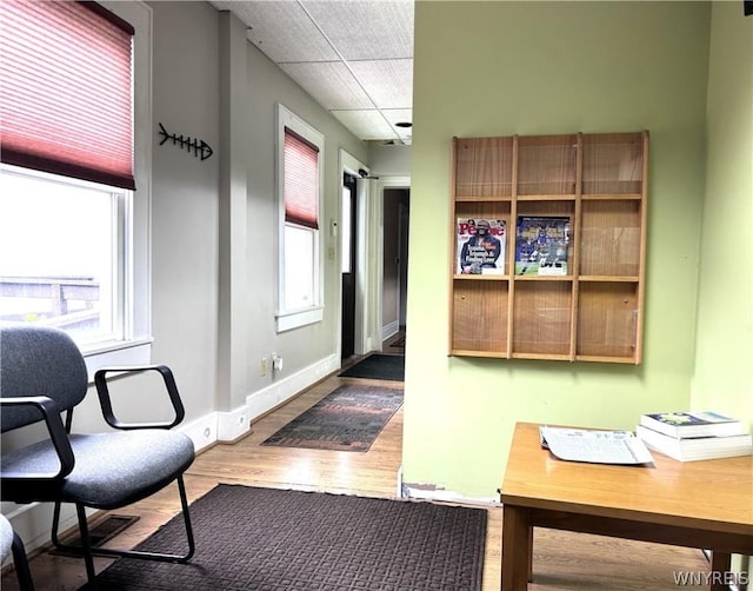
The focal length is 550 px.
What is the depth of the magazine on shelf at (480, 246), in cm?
232.2
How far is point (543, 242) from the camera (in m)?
2.281
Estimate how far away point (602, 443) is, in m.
1.498
